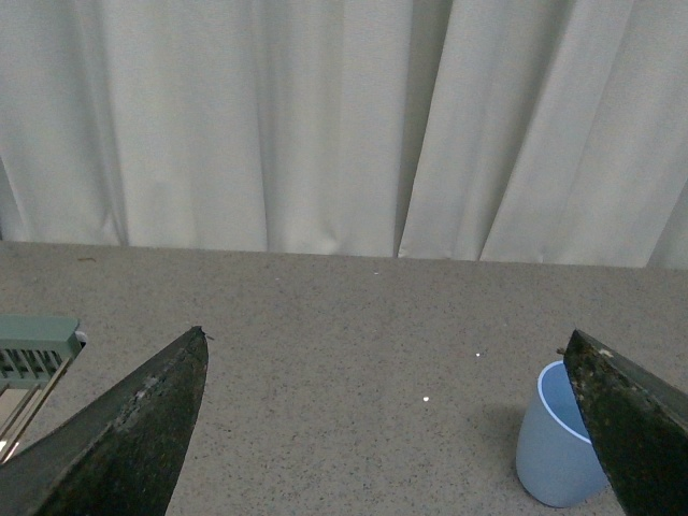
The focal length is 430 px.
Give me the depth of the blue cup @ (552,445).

roughly 31.0 cm

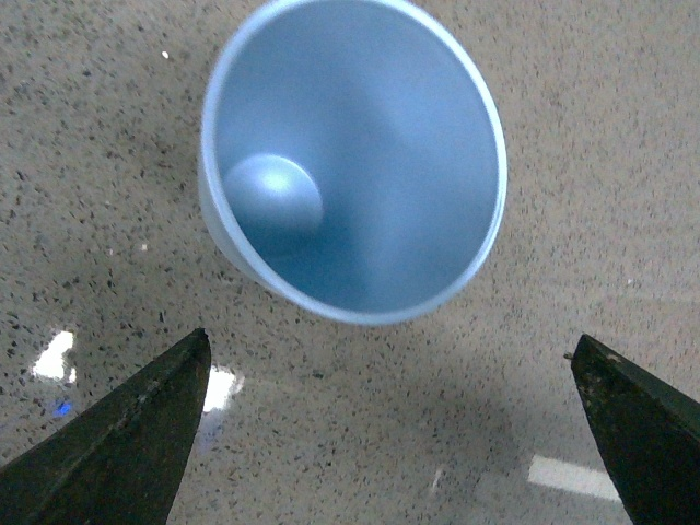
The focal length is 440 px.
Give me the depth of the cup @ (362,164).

roughly 16.6 cm

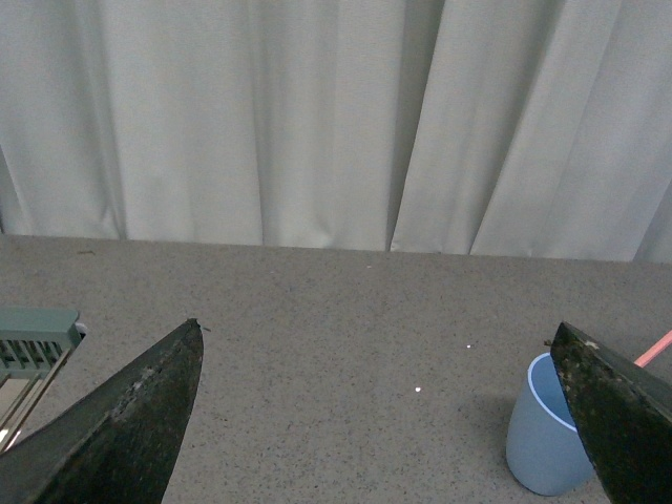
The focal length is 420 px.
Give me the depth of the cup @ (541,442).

roughly 31.2 cm

